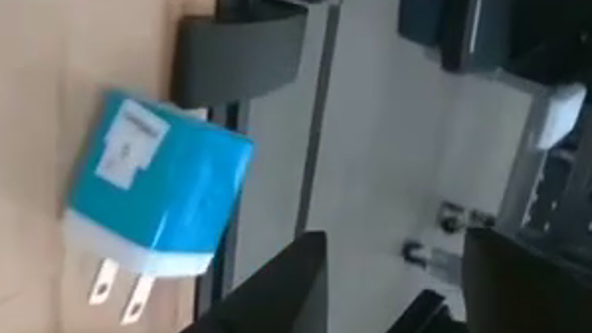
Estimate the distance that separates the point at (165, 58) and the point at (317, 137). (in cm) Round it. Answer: 200
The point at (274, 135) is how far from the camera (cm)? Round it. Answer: 195
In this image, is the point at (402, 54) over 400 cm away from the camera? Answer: No
